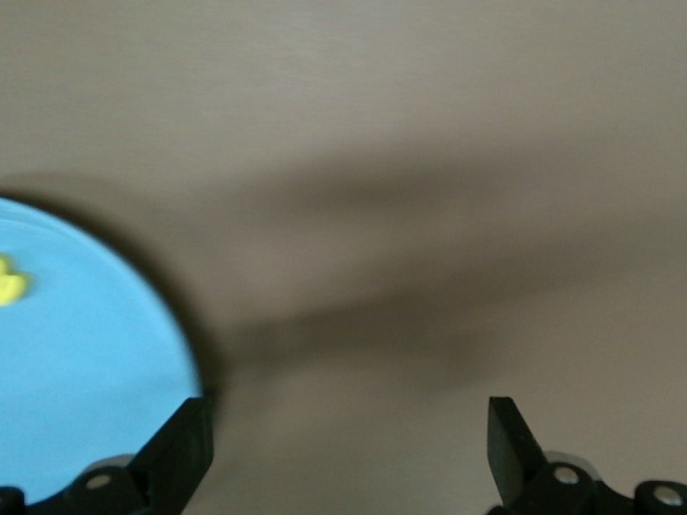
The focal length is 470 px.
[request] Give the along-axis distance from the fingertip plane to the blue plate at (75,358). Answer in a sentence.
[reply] Projected onto the approach axis, the distance from the fingertips to the blue plate at (75,358) comes to 6.3 cm.
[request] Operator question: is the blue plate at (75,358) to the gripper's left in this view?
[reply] yes
